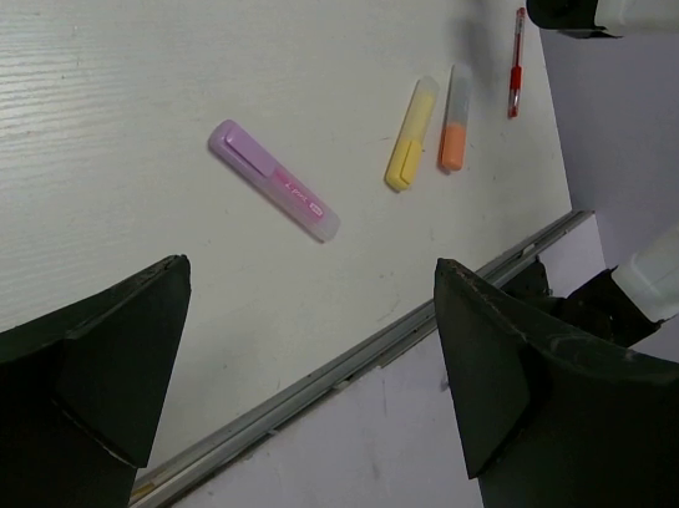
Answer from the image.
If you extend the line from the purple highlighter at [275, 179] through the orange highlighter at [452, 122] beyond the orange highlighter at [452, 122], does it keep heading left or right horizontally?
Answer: Right
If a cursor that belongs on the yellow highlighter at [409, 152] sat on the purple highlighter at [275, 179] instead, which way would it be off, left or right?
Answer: Left
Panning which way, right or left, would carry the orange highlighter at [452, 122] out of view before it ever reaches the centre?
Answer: Left
